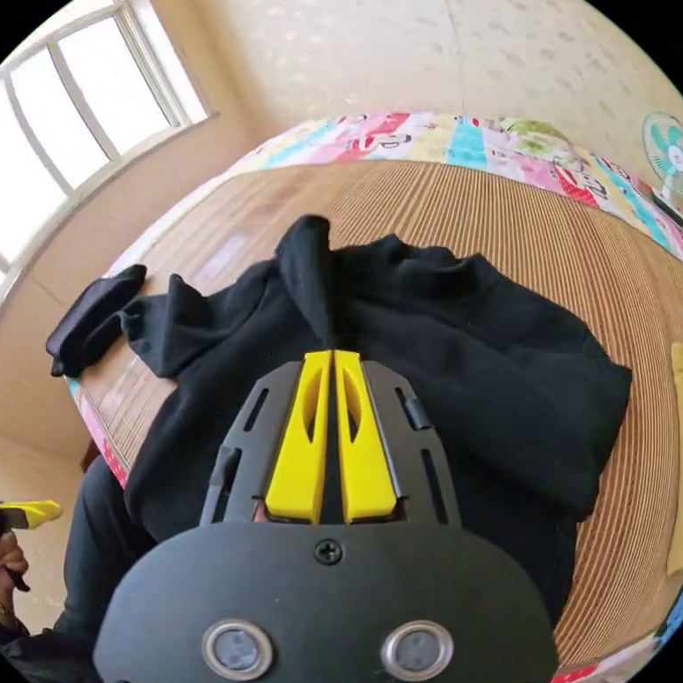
Operator: Distance of pixel x=536, y=251 from the lens?
A) 2.4 inches B) 18.9 inches C) 9.6 inches D) 4.8 inches
Robot: C
Operator: What's the camera depth reading for pixel x=379, y=436?
A) 3.0 inches B) 1.0 inches C) 1.8 inches D) 5.0 inches
Robot: A
Operator: What distance is pixel x=214, y=409 from the camera at?
A) 7.1 inches B) 23.2 inches C) 10.6 inches D) 15.7 inches
Robot: A
Operator: I need to know which is nearer the camera, pixel x=437, y=547 or pixel x=217, y=218.
A) pixel x=217, y=218 B) pixel x=437, y=547
Robot: B
